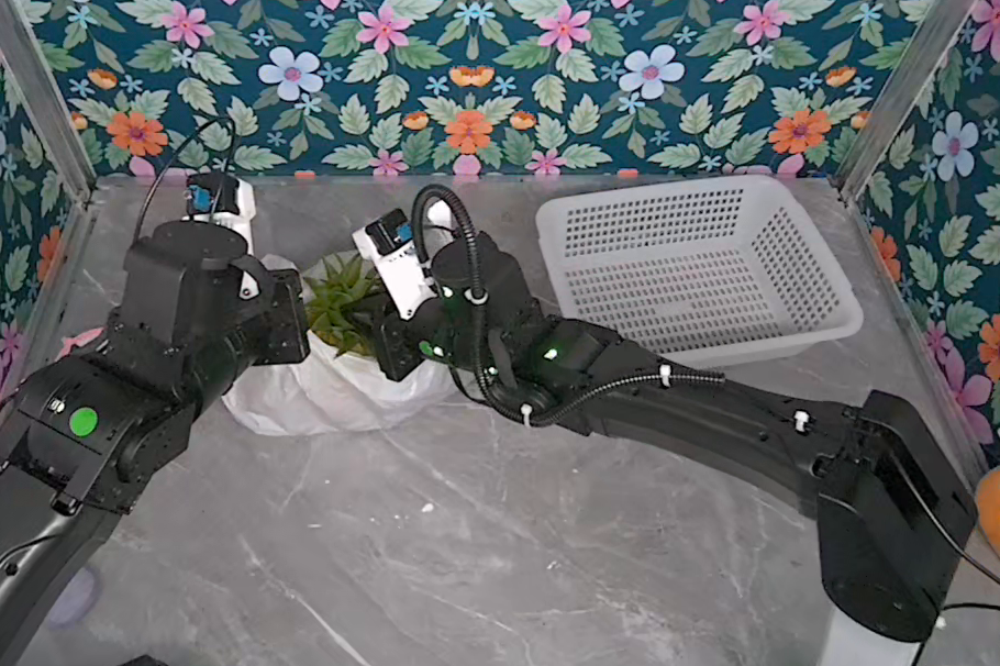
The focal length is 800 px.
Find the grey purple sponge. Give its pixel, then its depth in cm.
(76, 599), 82.9 cm
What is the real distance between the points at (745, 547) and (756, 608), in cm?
6.3
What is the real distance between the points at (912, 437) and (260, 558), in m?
0.652
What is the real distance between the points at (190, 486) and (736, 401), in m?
0.643
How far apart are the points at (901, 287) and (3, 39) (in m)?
1.274
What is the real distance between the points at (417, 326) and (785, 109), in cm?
74.9
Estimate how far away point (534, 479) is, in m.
0.932
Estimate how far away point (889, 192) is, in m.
1.185
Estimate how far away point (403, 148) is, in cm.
121.8
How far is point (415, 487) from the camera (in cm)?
92.2
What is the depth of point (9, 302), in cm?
108.4
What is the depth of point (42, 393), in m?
0.442
